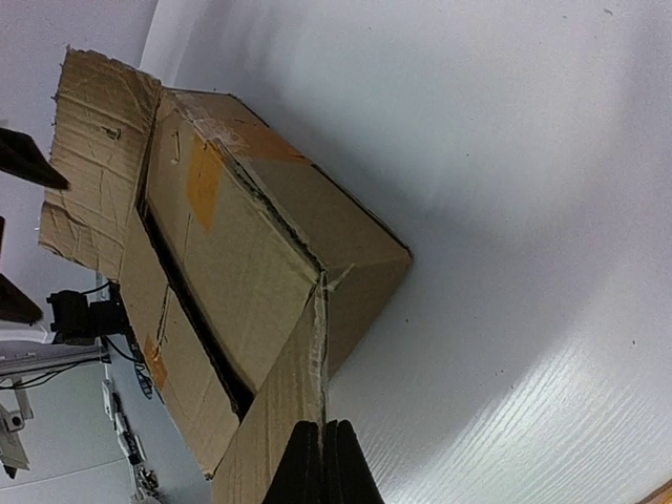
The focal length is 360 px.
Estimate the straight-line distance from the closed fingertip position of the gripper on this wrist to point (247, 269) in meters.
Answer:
0.11

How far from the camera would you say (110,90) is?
0.27m

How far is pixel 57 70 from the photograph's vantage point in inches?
17.55

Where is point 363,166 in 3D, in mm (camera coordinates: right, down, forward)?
(22, -53, 217)

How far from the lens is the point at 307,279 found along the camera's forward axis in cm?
15.1

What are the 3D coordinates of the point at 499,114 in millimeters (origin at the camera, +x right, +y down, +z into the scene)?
(84, -68, 156)

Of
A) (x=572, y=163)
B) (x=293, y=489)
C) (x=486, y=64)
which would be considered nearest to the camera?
(x=293, y=489)

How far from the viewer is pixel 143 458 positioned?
2.239ft

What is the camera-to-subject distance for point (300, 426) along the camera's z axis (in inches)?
3.39

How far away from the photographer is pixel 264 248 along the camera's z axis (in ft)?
0.57

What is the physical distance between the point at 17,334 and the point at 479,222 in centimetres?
61.8

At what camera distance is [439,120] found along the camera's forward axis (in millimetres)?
179

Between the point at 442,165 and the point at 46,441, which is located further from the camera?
the point at 46,441

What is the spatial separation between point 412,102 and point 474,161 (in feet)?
0.17

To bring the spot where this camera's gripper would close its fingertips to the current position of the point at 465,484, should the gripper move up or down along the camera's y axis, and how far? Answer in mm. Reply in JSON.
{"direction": "down", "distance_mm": 89}

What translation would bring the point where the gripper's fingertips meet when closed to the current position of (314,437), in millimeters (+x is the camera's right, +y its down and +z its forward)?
(-3, -6, -12)

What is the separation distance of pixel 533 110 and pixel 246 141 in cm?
17.6

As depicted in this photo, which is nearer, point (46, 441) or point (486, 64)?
point (486, 64)

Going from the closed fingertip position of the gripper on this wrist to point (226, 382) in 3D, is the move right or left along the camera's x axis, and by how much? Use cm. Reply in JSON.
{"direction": "left", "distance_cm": 6.4}

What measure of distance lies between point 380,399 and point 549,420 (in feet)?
0.36

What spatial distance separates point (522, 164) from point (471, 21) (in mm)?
85

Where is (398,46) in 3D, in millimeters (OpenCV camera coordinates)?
(42, -124, 191)

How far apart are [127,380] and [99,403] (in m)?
0.97

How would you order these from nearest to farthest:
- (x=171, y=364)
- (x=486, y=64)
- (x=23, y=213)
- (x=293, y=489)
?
1. (x=293, y=489)
2. (x=486, y=64)
3. (x=171, y=364)
4. (x=23, y=213)

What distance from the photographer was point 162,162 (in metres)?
0.27

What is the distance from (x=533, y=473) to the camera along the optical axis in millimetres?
149
